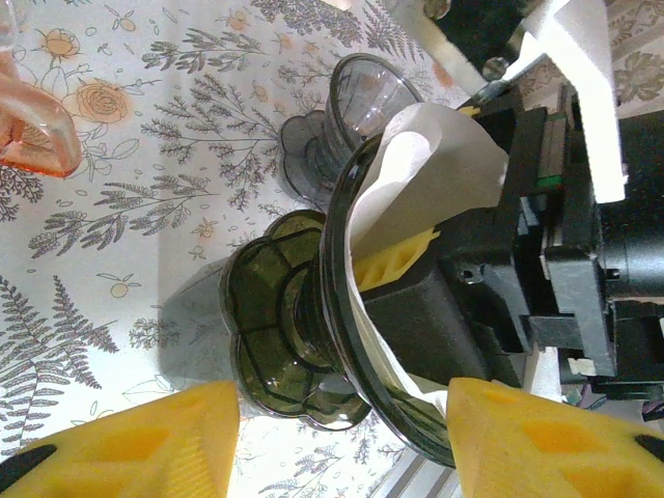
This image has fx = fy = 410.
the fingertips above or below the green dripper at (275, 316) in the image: below
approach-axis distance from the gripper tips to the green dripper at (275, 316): 6 centimetres
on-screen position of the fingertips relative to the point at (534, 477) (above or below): above
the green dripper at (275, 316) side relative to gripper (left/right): left
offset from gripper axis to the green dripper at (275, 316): left by 3 centimetres, down by 2 centimetres
